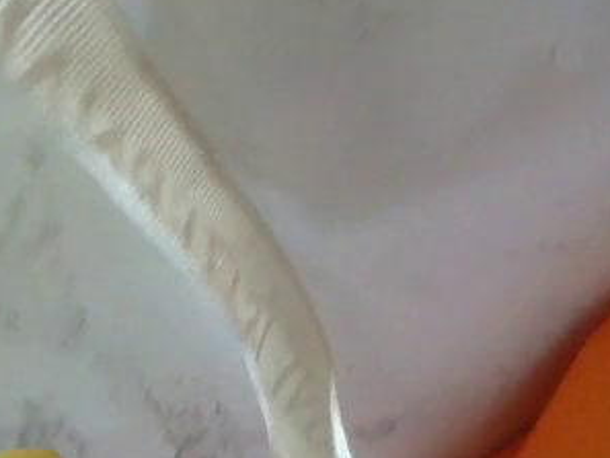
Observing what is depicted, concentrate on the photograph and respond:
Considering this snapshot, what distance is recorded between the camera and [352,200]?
129 millimetres

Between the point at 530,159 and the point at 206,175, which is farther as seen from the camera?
the point at 530,159

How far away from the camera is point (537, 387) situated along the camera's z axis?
0.706 ft

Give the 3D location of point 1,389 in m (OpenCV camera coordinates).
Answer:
(-0.045, 0.024, 0.120)

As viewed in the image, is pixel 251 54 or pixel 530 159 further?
pixel 530 159

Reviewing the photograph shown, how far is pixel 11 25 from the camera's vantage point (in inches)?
3.36

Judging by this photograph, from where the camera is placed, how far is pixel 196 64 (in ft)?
0.325

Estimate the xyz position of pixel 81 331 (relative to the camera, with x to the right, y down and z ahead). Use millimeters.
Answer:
(-33, 15, 120)

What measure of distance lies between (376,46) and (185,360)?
0.201 feet

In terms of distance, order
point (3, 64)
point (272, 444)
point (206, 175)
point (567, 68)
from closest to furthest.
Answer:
point (3, 64)
point (206, 175)
point (567, 68)
point (272, 444)

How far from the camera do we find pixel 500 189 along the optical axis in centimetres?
14.6

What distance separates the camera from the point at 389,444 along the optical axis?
19.5cm

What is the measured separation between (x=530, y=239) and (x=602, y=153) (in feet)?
0.073

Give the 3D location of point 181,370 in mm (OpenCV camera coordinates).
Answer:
(-21, 24, 138)

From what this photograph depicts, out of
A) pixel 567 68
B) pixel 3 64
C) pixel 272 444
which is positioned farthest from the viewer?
pixel 272 444

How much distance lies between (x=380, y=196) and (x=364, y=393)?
57 mm

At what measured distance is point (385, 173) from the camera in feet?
0.422

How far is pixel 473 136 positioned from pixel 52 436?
0.085m

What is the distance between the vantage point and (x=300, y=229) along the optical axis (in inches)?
5.03

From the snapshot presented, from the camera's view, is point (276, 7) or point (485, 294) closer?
point (276, 7)

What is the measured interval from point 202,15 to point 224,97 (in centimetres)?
1.2

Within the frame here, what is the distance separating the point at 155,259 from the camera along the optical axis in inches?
4.63

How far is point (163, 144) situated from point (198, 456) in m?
0.077
